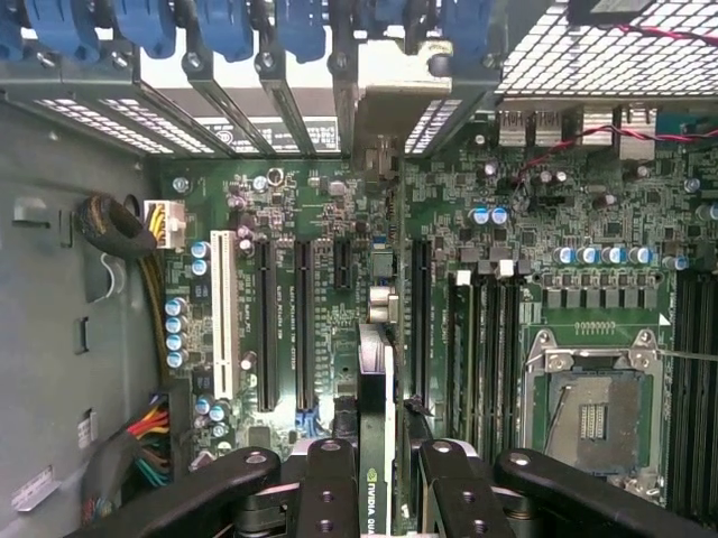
Which is further into the scene, the gpu at (x=376, y=382) or the empty CPU socket at (x=589, y=420)?
I'd go with the empty CPU socket.
Is it the case that the motherboard at (x=526, y=224) lies farther from the camera than the surface at (x=627, y=17)?
yes
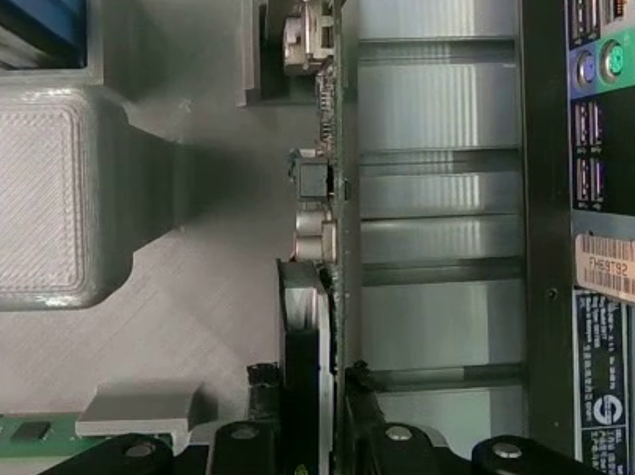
Which is further into the scene, the surface at (x=554, y=375) or the gpu at (x=311, y=284)?
I'd go with the surface at (x=554, y=375).
Is it the case that the surface at (x=90, y=110) lies farther from the camera than the surface at (x=616, y=82)?
no
